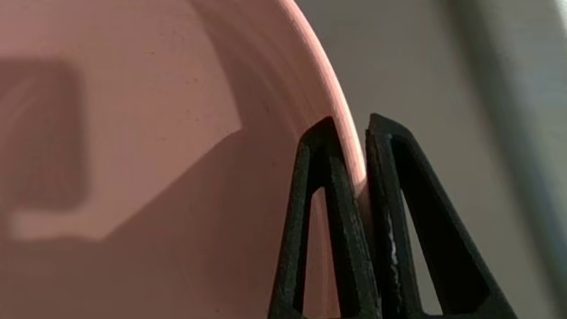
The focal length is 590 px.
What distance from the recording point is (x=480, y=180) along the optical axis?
1.277 ft

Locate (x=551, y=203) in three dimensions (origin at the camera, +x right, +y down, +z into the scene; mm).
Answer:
(169, 28, 362)

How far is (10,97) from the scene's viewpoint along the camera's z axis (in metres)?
0.22

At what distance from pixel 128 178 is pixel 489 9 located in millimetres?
236

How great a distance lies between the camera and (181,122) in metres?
0.19

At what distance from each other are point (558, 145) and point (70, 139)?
27.1 centimetres

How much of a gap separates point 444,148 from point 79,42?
26.2cm

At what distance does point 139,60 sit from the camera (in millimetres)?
201

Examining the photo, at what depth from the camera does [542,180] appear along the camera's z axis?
0.36m

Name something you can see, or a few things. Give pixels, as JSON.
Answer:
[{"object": "shallow oval pink plate", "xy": [36, 200]}]

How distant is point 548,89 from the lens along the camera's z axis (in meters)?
0.33

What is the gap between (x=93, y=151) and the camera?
0.698ft

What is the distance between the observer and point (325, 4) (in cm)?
41.3

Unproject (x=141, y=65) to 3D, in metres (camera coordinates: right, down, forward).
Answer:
(-0.047, -0.032, 0.201)
